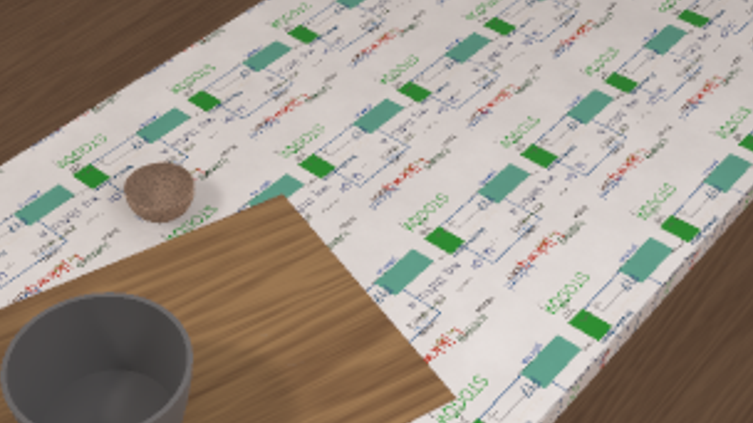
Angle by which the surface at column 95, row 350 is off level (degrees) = 77
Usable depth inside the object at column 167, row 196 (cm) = 2.6
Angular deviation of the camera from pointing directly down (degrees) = 46
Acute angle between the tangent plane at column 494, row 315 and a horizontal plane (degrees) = 0
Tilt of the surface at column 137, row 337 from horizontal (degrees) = 78
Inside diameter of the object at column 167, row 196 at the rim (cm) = 6.4
